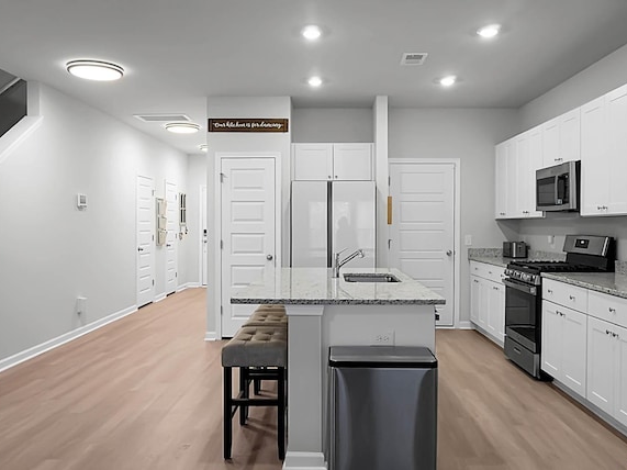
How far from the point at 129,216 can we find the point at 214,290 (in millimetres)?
2312

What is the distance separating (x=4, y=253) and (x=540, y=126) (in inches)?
201

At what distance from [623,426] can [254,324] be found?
2.32 meters

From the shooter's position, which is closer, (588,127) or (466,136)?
(588,127)

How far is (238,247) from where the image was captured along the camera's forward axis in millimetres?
5565

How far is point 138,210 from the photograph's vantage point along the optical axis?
7.38 metres

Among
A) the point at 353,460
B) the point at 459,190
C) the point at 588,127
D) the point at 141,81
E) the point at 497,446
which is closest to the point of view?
the point at 353,460

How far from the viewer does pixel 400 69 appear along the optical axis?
15.1ft

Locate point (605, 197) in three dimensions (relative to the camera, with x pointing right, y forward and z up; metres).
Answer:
(2.17, 3.62, 0.28)

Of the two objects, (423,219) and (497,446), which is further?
(423,219)

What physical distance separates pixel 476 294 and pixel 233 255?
9.41 ft

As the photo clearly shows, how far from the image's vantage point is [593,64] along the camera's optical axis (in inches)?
174

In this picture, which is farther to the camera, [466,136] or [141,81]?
[466,136]

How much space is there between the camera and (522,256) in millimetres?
5587

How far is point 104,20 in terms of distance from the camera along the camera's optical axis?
3522mm

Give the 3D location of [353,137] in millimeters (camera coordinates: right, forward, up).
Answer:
(491, 6090, 1207)

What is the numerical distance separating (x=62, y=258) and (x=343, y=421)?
4205 mm

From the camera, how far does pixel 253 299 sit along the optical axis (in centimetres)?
243

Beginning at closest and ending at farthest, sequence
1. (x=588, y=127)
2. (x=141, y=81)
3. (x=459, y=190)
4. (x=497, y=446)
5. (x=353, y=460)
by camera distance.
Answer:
1. (x=353, y=460)
2. (x=497, y=446)
3. (x=588, y=127)
4. (x=141, y=81)
5. (x=459, y=190)

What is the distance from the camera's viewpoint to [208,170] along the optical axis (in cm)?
559

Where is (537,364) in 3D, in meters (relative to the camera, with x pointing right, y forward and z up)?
(1.82, 3.98, -1.05)

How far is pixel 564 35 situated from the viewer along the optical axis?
3.74 meters

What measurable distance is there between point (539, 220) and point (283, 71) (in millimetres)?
3197
